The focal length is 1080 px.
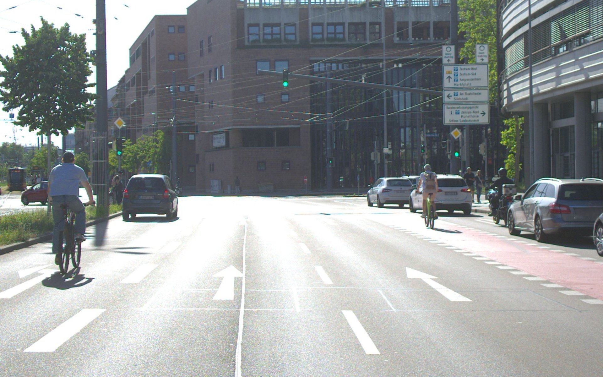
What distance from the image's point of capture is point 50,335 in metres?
10.2

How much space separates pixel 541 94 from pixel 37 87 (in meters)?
20.4

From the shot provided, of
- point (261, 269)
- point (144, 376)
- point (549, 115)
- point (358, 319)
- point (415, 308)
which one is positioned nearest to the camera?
point (144, 376)

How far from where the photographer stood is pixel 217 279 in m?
15.7

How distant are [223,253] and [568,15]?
23.9 metres

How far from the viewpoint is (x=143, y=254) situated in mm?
20362

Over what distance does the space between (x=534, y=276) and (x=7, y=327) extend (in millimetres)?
9005

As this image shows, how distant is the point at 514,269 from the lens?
59.4ft

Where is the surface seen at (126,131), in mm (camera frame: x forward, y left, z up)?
(49371, 7944, 2445)

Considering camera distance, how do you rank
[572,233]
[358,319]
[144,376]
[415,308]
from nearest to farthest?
[144,376], [358,319], [415,308], [572,233]

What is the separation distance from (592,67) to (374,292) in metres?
25.1

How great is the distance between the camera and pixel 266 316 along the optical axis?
11738mm

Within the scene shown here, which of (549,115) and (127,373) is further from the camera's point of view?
(549,115)

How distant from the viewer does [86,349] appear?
940 cm

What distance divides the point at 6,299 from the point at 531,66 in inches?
1431

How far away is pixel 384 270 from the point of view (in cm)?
1735

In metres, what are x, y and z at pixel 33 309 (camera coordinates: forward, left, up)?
(12.04, 2.98, -1.39)

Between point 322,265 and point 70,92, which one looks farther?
point 70,92

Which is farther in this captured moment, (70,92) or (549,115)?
(549,115)

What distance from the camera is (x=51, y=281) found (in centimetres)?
1512

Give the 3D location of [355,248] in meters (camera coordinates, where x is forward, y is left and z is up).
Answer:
(22.56, -1.18, -1.33)

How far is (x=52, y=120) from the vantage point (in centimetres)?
3202

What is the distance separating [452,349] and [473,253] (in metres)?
12.0
